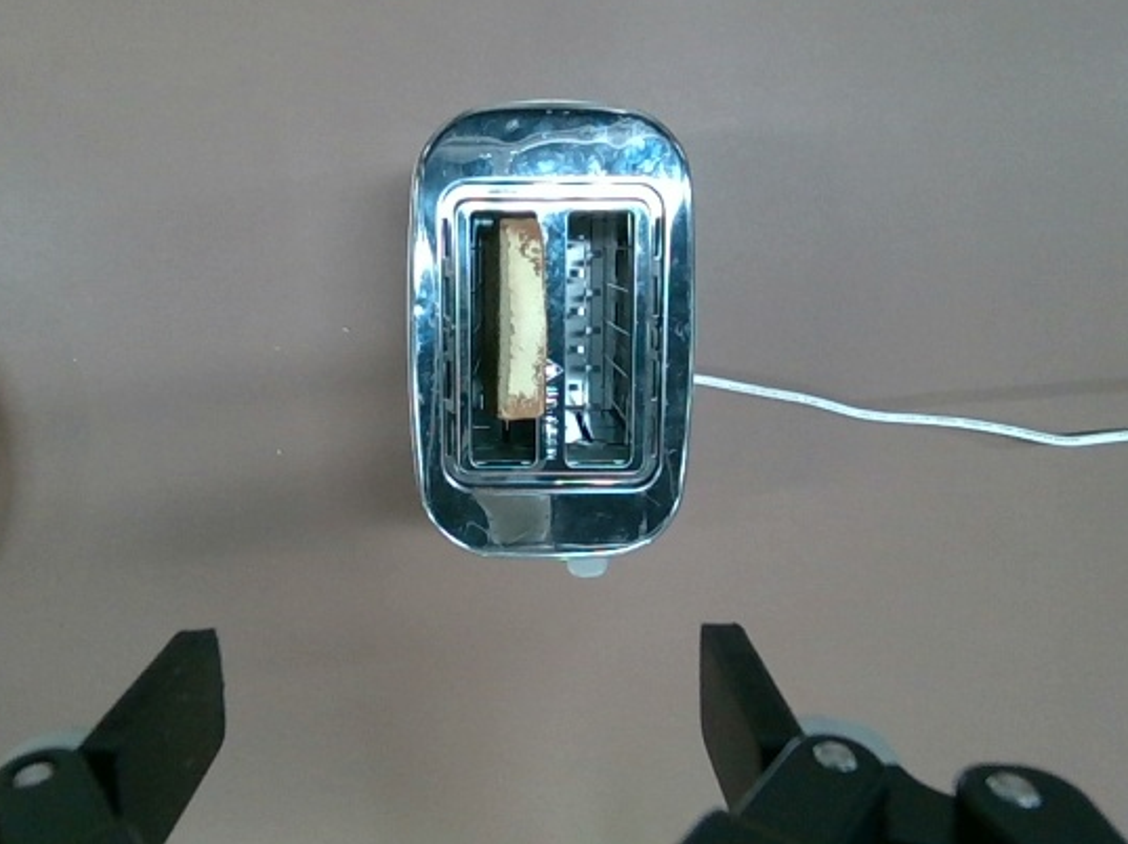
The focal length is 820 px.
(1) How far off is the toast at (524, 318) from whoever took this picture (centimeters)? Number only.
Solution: 42.3
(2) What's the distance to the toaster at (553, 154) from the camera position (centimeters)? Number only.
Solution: 42.2
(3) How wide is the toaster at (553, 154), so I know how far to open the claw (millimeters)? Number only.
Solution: 154
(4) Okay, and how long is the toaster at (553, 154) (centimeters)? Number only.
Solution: 24.7
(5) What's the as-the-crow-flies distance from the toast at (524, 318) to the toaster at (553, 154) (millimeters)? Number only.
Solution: 86
